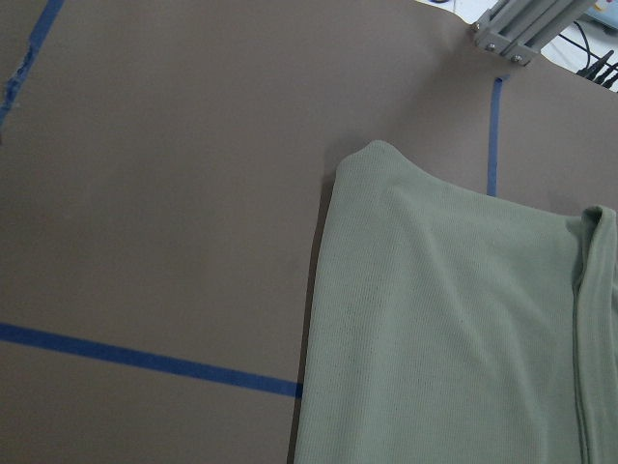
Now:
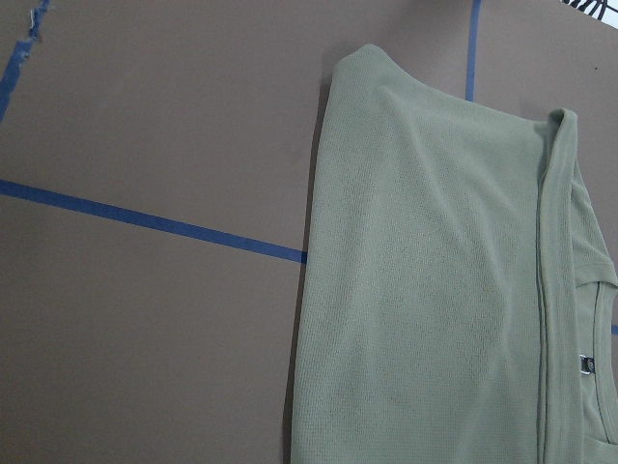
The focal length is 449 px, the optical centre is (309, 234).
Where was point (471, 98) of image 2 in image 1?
[494, 191]
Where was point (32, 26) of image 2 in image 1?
out of view
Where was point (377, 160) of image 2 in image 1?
[386, 271]
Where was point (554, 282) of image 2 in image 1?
[597, 409]
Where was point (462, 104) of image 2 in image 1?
[483, 201]
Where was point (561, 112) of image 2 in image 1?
[598, 210]
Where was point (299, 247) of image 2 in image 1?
[294, 378]
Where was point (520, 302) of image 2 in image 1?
[558, 436]
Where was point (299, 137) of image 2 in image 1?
[298, 248]
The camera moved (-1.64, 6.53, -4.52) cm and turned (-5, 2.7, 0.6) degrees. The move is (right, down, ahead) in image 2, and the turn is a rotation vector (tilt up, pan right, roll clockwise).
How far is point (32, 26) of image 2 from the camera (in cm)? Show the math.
Same point in image 1: out of view, so can't triangulate
Estimated depth ≈ 33.9 cm
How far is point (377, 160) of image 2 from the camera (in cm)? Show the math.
Same point in image 1: (386, 271)
Lens distortion: small
With the camera's turn undone = (386, 271) rotated by (5, -2.7, -0.6) degrees = (364, 231)
Disparity in y = 231 - 160 = 71 px
Pixels from centre = 231 - 234 = -3 px
Depth = (focal length × move down - pixels from centre × move ahead) / disparity = (449 × 6.53 - (-3) × (-4.52)) / 71 = (2931.97 - 13.56) / 71 = 2918.41 / 71 = 41.1 cm
